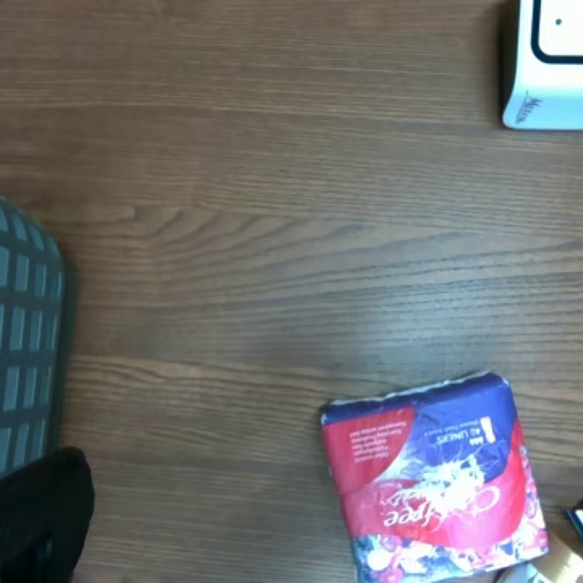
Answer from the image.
the snack bag near 426,447 offset left or right of the gripper = 46 millimeters to the right
the white scanner vertical displacement from fingertip boresight, wrist camera = 70 millimeters up
required lateral move for the white scanner = right
the white scanner depth = 381 millimeters
the snack bag near 426,447 distance from viewpoint = 351 millimeters
